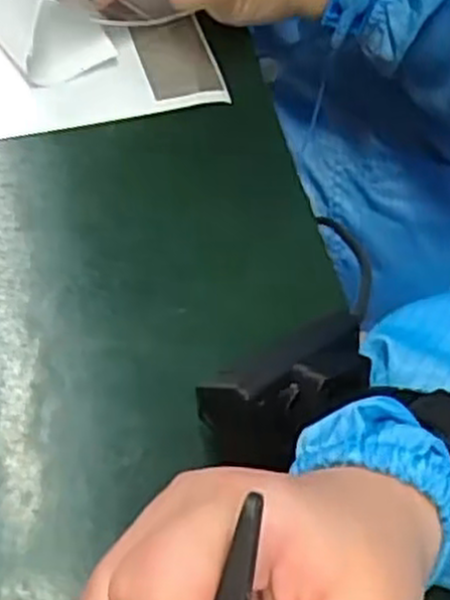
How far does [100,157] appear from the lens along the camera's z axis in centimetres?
40.5

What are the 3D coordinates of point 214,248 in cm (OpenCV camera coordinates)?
(-0.5, -2.6, 39.5)

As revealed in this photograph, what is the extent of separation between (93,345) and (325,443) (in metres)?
0.121

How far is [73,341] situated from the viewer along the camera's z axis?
34.5 cm

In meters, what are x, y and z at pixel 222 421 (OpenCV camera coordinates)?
(-0.001, 0.046, 0.304)

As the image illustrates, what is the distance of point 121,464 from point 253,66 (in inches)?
9.67

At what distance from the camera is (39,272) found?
0.362 m

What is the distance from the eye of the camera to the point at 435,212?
606mm

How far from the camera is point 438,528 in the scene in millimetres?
247

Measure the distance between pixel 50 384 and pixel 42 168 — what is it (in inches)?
4.65

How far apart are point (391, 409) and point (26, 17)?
27.0 cm

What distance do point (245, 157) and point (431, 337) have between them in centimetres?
16.2

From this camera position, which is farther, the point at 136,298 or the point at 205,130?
the point at 205,130

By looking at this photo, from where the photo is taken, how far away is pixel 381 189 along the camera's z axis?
0.614m

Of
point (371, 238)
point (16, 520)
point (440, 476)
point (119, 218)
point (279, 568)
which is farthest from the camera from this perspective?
point (371, 238)

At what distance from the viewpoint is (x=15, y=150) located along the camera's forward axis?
0.394 m

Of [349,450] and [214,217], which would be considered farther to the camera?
[214,217]

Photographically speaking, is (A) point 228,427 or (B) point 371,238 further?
(B) point 371,238

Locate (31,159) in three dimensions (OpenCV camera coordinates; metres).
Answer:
(-0.098, -0.071, 0.394)

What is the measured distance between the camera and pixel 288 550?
0.201m

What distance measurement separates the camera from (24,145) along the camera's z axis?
0.398m

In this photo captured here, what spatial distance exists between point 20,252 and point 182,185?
0.095 metres

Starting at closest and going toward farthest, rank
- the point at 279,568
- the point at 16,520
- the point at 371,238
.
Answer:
the point at 279,568, the point at 16,520, the point at 371,238
